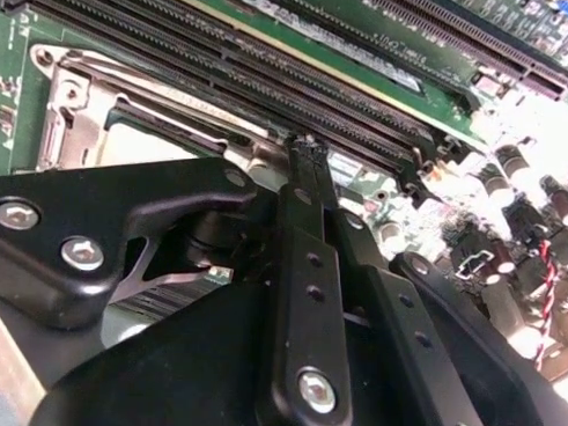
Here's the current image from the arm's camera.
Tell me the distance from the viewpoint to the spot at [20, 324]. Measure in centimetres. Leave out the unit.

6.7

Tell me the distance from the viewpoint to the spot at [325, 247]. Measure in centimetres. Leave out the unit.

10.1

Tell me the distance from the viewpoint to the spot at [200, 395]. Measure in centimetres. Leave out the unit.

6.3

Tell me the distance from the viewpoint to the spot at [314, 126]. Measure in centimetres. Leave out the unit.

15.0

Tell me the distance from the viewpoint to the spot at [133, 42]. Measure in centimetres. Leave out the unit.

13.5

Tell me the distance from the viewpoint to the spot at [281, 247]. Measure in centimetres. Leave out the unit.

9.7

